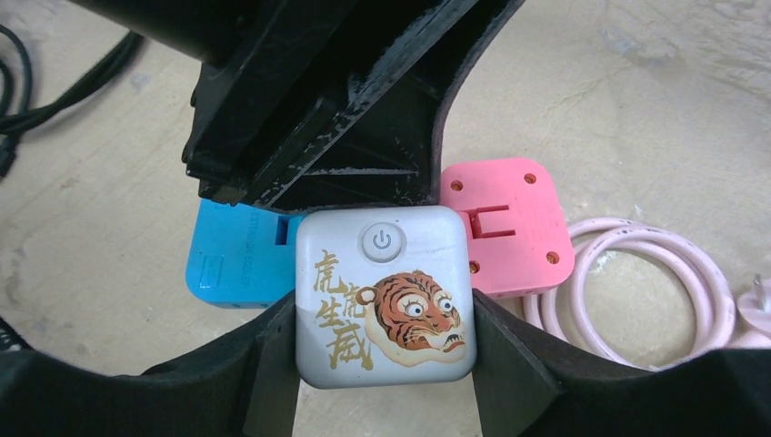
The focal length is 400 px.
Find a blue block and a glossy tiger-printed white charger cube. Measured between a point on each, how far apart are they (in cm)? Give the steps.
Blue block: at (239, 275), depth: about 16.4 cm
Glossy tiger-printed white charger cube: at (384, 300), depth: about 12.0 cm
Offset in the image plane: about 6.1 cm
Depth offset = 16.4 - 12.0 = 4.4 cm
Total distance = sqrt(offset in the image plane^2 + depth offset^2) = sqrt(6.1^2 + 4.4^2) = 7.5 cm
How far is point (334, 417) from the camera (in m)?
0.21
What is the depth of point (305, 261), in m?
0.12
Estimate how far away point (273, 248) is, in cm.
16.8
